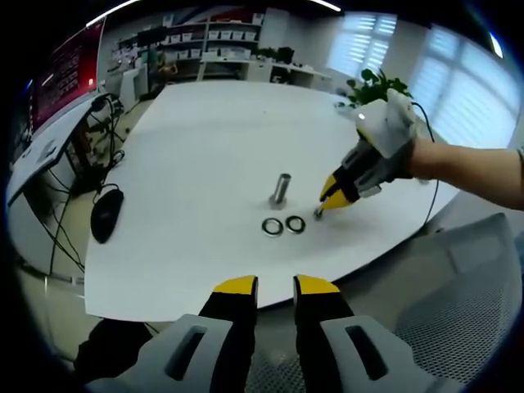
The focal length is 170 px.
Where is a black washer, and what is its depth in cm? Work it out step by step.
Position in the image: (291, 219)
Edges: (288, 217), (302, 231)
Apparent span = √((302 − 288)² + (231 − 217)²) = 20 px
Actual span ≈ 3.5 cm
Depth = focal length × actual span / apparent span = 170 × 3.5 / 20 = 29.8 cm
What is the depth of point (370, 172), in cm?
21.3
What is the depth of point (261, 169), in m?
0.38
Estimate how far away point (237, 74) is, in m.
3.19
